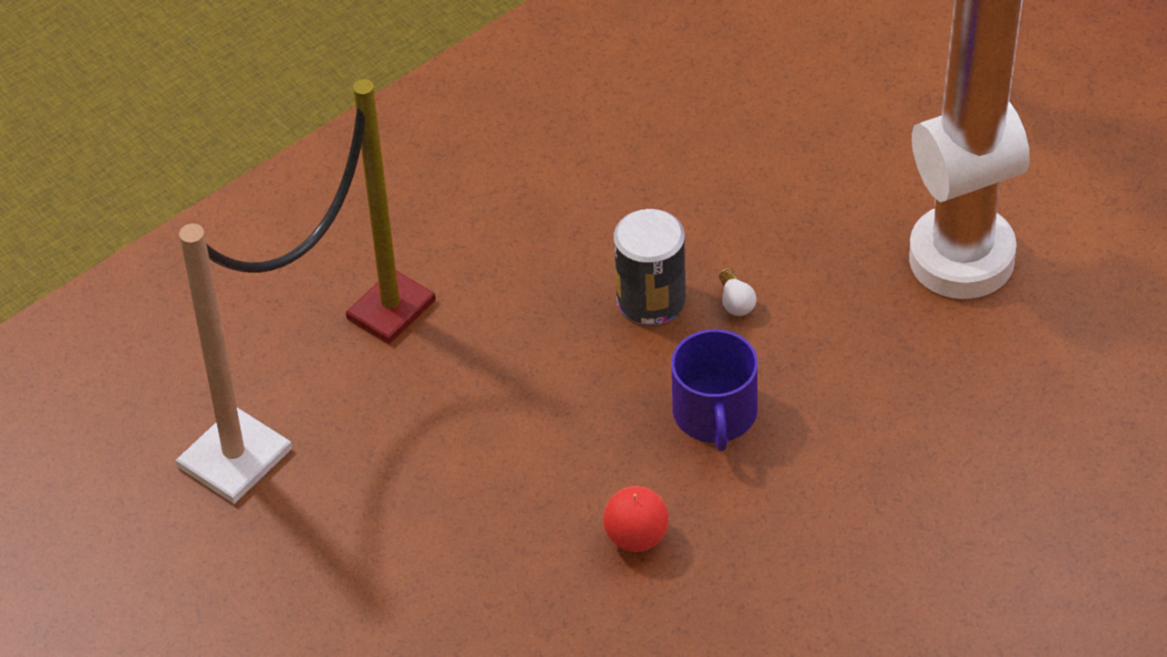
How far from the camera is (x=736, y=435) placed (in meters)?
3.440

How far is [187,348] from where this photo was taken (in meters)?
3.548

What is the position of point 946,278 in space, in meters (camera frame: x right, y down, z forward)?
(0.385, -0.053, 3.529)

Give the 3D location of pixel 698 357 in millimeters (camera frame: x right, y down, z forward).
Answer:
(120, 30, 3464)

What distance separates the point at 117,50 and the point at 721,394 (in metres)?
1.753

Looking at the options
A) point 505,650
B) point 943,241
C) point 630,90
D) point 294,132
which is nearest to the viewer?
point 505,650

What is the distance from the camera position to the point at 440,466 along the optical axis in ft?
11.266

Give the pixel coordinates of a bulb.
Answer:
[737,294]

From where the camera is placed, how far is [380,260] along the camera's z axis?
11.463ft

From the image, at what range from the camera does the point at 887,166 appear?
3.678 meters

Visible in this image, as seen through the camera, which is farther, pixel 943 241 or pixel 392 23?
pixel 392 23

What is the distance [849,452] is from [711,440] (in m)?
0.142

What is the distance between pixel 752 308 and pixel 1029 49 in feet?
1.661

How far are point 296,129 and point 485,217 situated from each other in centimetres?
114.6

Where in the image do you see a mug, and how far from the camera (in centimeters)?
(715, 386), 348.3 centimeters

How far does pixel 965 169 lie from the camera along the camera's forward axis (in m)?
3.406

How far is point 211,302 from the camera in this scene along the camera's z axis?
3.245 metres

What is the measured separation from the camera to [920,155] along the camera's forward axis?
3460mm

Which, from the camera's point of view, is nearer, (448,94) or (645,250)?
(645,250)
